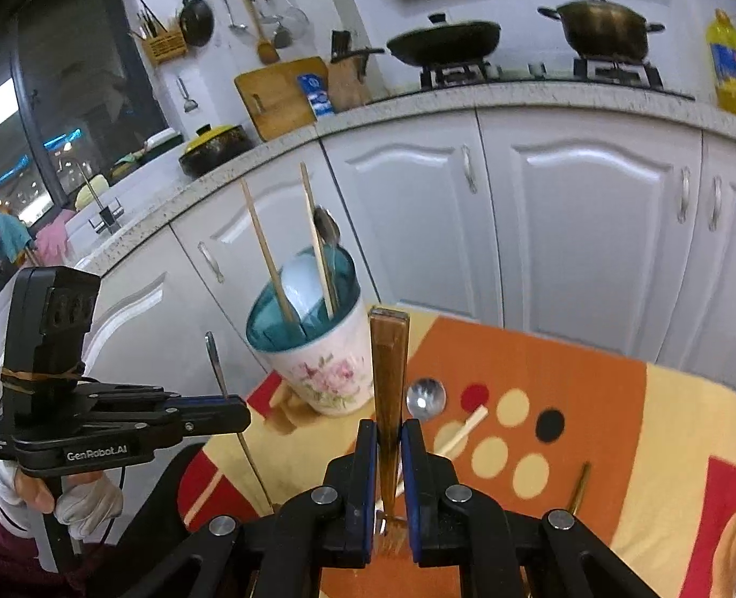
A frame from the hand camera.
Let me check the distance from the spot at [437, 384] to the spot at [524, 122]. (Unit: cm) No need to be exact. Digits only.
52
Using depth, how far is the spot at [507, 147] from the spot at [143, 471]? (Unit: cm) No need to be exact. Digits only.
106
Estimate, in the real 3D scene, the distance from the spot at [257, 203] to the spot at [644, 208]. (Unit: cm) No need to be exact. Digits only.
83
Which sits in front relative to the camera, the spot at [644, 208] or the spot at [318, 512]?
spot at [318, 512]
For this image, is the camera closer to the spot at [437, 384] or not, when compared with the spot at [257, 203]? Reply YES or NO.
YES
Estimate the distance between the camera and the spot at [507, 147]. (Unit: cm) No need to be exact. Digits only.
57
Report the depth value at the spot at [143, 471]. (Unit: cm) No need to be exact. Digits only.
56
